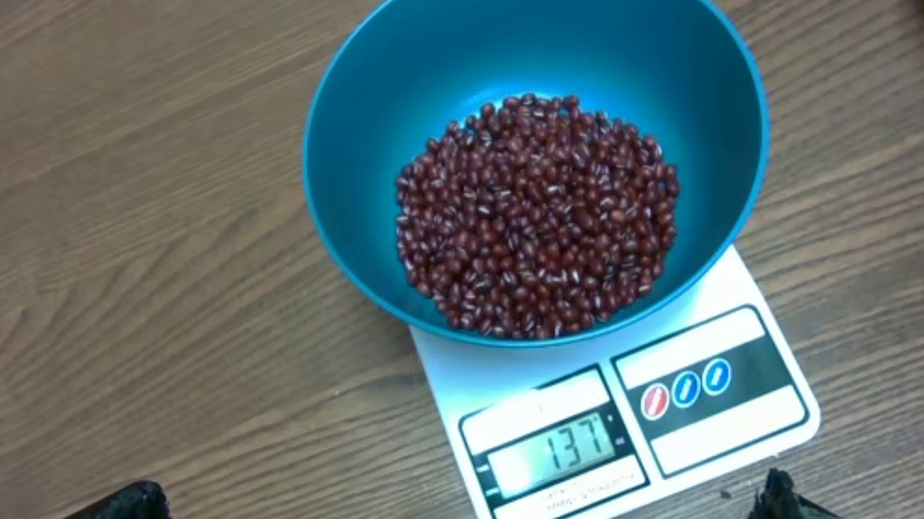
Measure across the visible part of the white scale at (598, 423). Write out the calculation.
True span ≈ 15.3 cm
Edges: (451, 447), (776, 324)
Apparent span = √((776 − 451)² + (447 − 324)²) = 347 px
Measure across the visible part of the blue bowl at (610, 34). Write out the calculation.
True span ≈ 16.5 cm
Edges: (304, 158), (766, 158)
Apparent span = 766 − 304 = 462 px
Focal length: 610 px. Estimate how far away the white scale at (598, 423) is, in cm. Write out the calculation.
Distance = focal length × true span / apparent span = 610 × 15.3 / 347 = 26.9 cm
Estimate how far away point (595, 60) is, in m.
0.28
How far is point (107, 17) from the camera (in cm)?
41.7
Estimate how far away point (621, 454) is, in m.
0.26
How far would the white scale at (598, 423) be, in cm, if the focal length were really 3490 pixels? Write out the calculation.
Distance = focal length × true span / apparent span = 3490 × 15.3 / 347 = 153.9 cm
